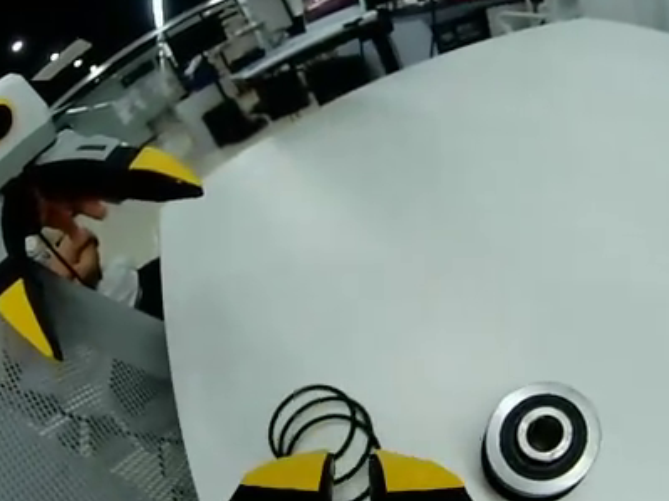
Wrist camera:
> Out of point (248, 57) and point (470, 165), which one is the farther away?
point (248, 57)
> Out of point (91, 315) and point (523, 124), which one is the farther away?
point (523, 124)
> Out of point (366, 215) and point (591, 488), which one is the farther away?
point (366, 215)
